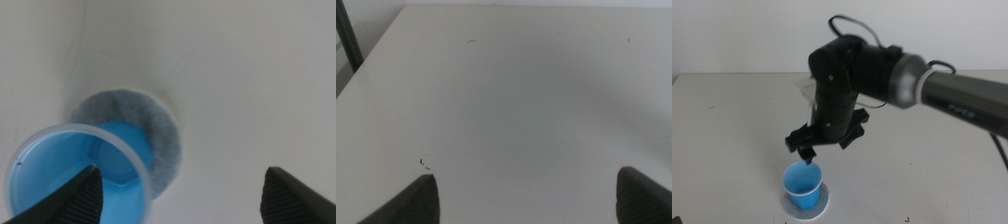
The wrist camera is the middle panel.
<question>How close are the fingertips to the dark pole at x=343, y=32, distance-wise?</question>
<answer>37.3 centimeters</answer>
